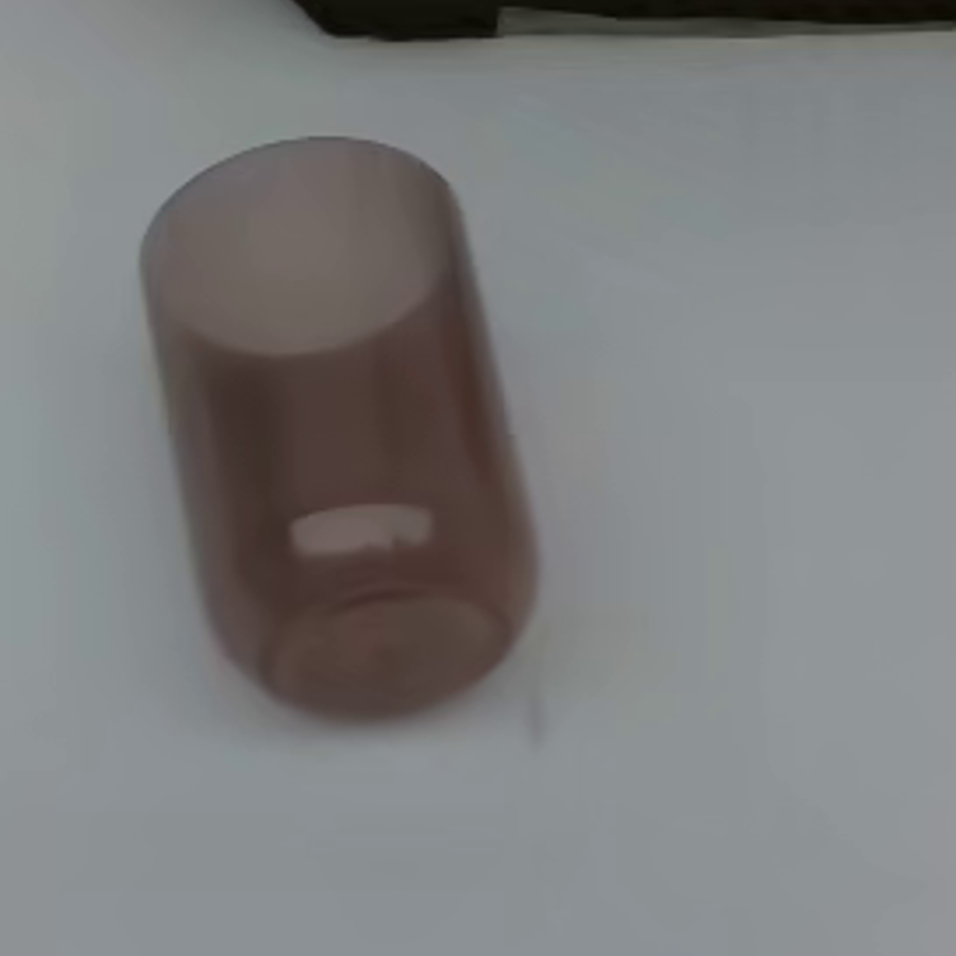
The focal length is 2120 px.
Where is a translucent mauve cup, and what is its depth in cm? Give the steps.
Pixel: (316, 313)
Edge pixels: (283, 144), (397, 714)
Size in pixels = sqrt((397 - 283)**2 + (714 - 144)**2) = 581 px
Real size ~ 11.8 cm
Depth = focal length * real size / size in pixels = 2120 * 11.8 / 581 = 43.1 cm
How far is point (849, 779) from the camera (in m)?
0.421
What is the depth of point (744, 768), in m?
0.422
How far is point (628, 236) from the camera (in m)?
0.505
